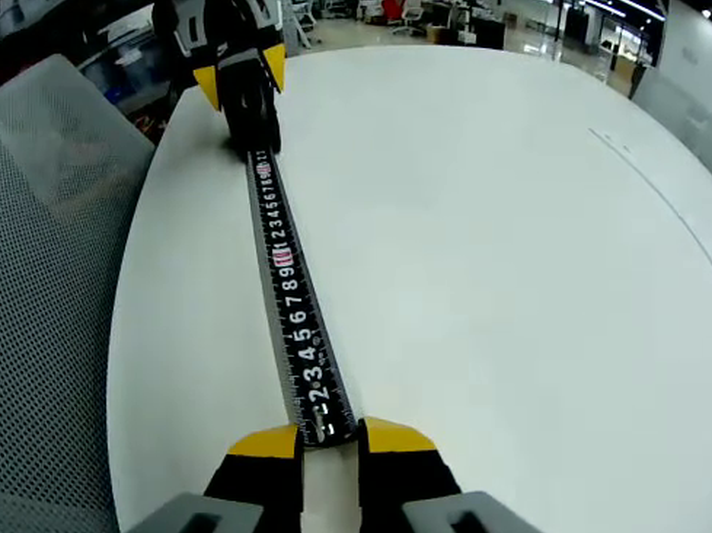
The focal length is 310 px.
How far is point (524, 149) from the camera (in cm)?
24.9
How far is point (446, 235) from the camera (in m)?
0.19
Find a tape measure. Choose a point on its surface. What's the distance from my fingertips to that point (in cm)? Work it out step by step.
Where the fingertips would meet: pixel (342, 418), depth ≈ 12.5 cm
Tape measure: pixel (315, 391), depth ≈ 12.2 cm
Ahead = object depth − fingertip depth = 12.2 − 12.5 = -0.3 cm
Right of the fingertips ≈ -1.2 cm
Down from the fingertips ≈ -1.5 cm
Straight-line distance = √(ahead² + right² + down²) = √((-0.3)² + (-1.2)² + (-1.5)²) = 1.9 cm
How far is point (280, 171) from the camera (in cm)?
24.7
